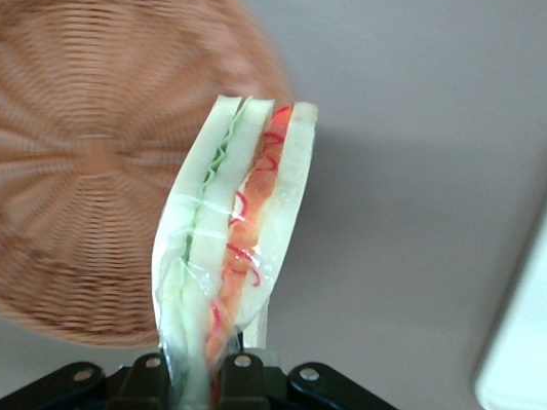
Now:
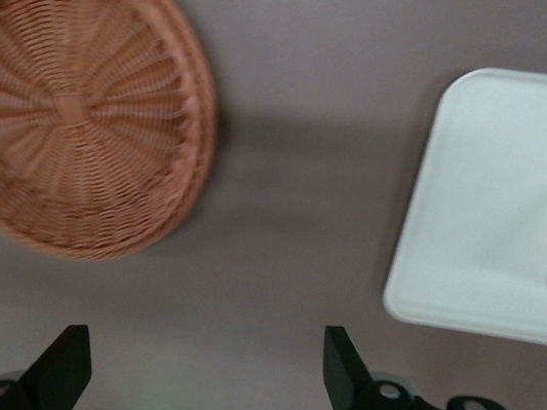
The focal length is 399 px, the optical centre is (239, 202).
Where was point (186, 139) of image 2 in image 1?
hidden
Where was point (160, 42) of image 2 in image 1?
[223, 75]
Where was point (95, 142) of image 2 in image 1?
[124, 196]
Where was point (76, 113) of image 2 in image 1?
[102, 160]
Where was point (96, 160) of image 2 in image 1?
[124, 219]
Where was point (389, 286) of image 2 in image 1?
[483, 379]
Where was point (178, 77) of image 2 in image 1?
hidden
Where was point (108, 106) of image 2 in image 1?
[145, 152]
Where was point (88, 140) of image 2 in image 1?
[115, 194]
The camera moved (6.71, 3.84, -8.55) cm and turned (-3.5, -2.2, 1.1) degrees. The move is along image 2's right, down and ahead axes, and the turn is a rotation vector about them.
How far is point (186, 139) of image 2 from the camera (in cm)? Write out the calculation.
In image 1: hidden, so can't triangulate
Depth by eye ≈ 37.9 cm
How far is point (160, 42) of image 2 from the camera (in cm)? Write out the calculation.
In image 1: (223, 75)
Lens distortion: small
Without the rotation = (223, 75) rotated by (3.5, 2.2, -1.1) degrees = (235, 48)
Shift in x = 235 − 160 = 75 px
Pixels from centre = 235 − 239 = -4 px
Depth = (focal length × move right − pixels from centre × move ahead) / shift = (399 × 6.71 − (-4) × (-8.55)) / 75 = (2677.29 − 34.2) / 75 = 2643.09 / 75 = 35.2 cm
